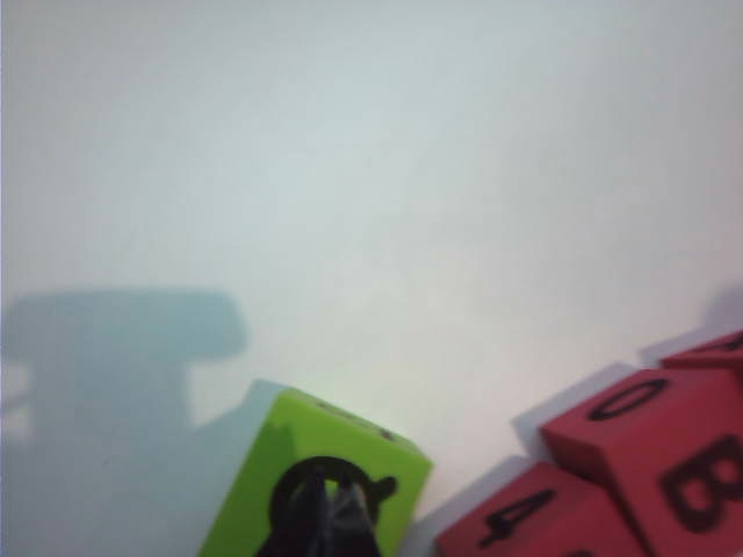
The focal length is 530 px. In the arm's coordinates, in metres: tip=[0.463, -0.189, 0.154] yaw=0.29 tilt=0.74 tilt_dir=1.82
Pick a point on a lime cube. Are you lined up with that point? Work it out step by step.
Lime cube: at (250, 493)
Spot straight below the gripper: (340, 458)
Error right in the picture ≈ -0.025 m
Error up in the picture ≈ -0.009 m
Picture right, in the arm's axes = (cos(yaw), sin(yaw)) = (cos(0.29), sin(0.29)) = (0.958, 0.286)
Picture up, in the arm's axes = (-sin(yaw), cos(yaw)) = (-0.286, 0.958)
Move = error right × picture right + error up × picture up = -0.025 × (0.958, 0.286) + (-0.009) × (-0.286, 0.958) = (-0.021, -0.016) m
Goal = tip + move = (0.463, -0.189) + (-0.021, -0.016) = (0.442, -0.205) m
Distance to move = √((-0.021)² + (-0.016)²) = 0.026 m
Lined up (within 0.02 m)? 0.026 ≥ 0.02, so no
